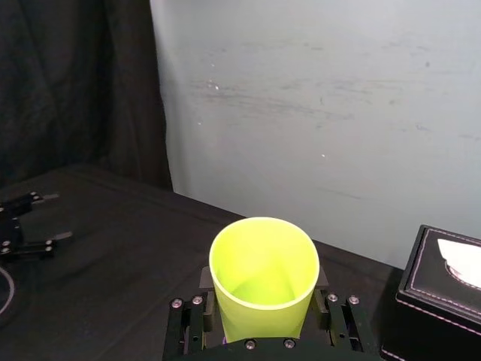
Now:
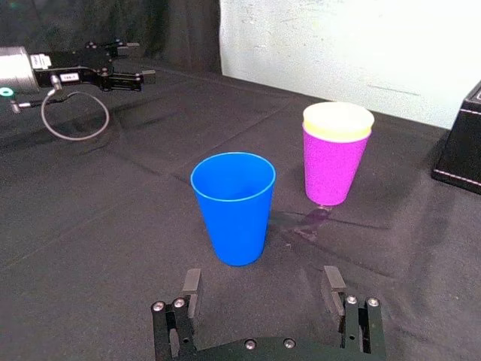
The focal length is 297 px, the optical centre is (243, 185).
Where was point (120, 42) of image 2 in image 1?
[36, 195]
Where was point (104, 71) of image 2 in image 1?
[6, 245]
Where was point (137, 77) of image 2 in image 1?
[48, 246]
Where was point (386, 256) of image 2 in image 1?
out of view
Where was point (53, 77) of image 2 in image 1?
out of view
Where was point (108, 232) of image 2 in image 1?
out of view
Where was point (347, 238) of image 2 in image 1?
out of view
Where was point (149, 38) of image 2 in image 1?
[92, 145]
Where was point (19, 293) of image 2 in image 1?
out of view
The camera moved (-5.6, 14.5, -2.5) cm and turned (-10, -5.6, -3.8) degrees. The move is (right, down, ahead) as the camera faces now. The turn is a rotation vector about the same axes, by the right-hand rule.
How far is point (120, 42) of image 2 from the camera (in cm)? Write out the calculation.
In image 1: (36, 195)
Lens distortion: small
Corrected for the turn = (36, 195) rotated by (10, 5.6, 3.8) degrees = (76, 132)
Shift in y = 132 − 42 = 90 px
Pixels from centre = 132 − 185 = -53 px
Depth = (focal length × move down − pixels from centre × move ahead) / shift = (297 × 14.5 − (-53) × (-2.5)) / 90 = (4306.5 − 132.5) / 90 = 4174 / 90 = 46.4 cm
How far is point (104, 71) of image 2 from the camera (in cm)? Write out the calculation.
In image 1: (6, 245)
Lens distortion: small
Corrected for the turn = (6, 245) rotated by (10, 5.6, 3.8) degrees = (52, 177)
Shift in y = 177 − 71 = 106 px
Pixels from centre = 177 − 185 = -8 px
Depth = (focal length × move down − pixels from centre × move ahead) / shift = (297 × 14.5 − (-8) × (-2.5)) / 106 = (4306.5 − 20) / 106 = 4286.5 / 106 = 40.4 cm
